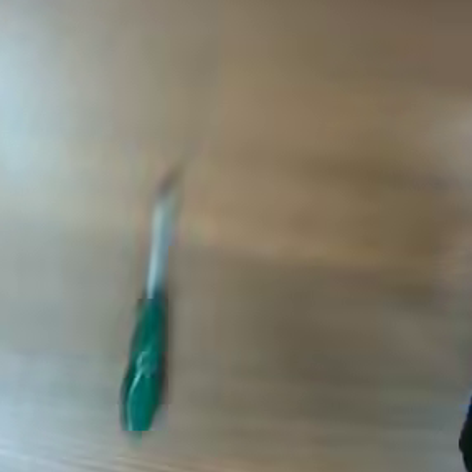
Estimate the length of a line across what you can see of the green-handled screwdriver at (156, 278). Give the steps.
Real size ≈ 14.0 cm
Edges: (137, 432), (169, 175)
Size in the image = √((169 - 137)² + (432 - 175)²) = 259 px
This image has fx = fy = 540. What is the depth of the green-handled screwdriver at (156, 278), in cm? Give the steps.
Distance = focal length × real size / size in the image = 540 × 14.0 / 259 = 29.2 cm
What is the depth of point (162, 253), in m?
0.286
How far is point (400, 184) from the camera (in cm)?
28.5
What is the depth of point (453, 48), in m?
0.278
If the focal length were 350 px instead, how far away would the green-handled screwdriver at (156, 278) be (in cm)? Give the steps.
Distance = focal length × real size / size in the image = 350 × 14.0 / 259 = 18.9 cm
